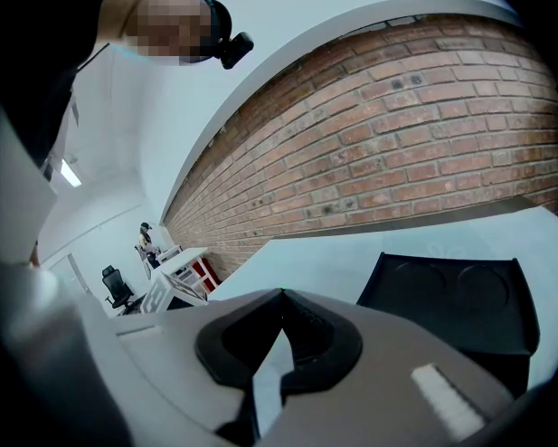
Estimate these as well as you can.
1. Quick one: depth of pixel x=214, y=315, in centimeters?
It's about 6.2cm away.
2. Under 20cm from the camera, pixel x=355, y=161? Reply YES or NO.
NO
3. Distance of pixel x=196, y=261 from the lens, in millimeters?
Its depth is about 1183mm.
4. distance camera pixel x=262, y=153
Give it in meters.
The camera is 0.598m from pixel x=262, y=153.
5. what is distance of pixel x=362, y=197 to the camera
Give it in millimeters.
447mm or so.
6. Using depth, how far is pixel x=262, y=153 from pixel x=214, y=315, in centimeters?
Approximately 65.8cm.
